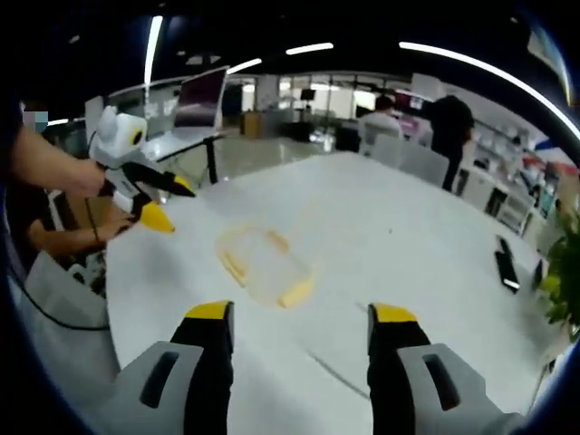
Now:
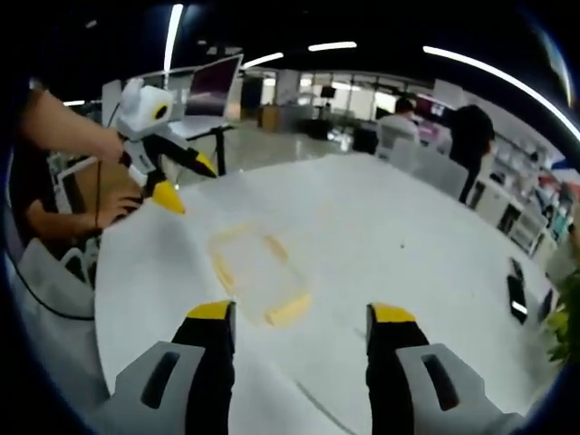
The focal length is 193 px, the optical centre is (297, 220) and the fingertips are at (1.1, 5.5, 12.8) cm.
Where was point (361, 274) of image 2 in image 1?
[357, 259]
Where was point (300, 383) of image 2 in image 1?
[314, 355]
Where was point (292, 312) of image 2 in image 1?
[299, 295]
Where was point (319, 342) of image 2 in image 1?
[327, 317]
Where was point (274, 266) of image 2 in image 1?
[277, 257]
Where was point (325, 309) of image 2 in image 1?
[329, 290]
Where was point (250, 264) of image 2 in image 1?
[256, 257]
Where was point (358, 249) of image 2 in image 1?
[351, 238]
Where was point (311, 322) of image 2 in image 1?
[317, 301]
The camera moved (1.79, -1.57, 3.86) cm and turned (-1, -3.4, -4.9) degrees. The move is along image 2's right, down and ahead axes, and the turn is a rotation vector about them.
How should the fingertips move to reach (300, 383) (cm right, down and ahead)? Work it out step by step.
In image 1: (314, 355)
Lens distortion: too large to triangulate
Depth by eye ≈ 15.9 cm
Right of the camera ≈ 0.3 cm
Down from the camera ≈ 18.4 cm
Offset = (right, down, depth) − fingertips = (0.3, 18.4, 15.9) − (1.1, 5.5, 12.8) = (-0.8, 12.9, 3.1) cm
Is that point where the fingertips would close? no
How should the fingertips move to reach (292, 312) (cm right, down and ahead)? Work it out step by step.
In image 1: (299, 295)
Lens distortion: too large to triangulate
Depth by eye ≈ 23.8 cm
Right of the camera ≈ -0.7 cm
Down from the camera ≈ 12.3 cm
Offset = (right, down, depth) − fingertips = (-0.7, 12.3, 23.8) − (1.1, 5.5, 12.8) = (-1.8, 6.8, 11.0) cm
Is that point where the fingertips would close? no
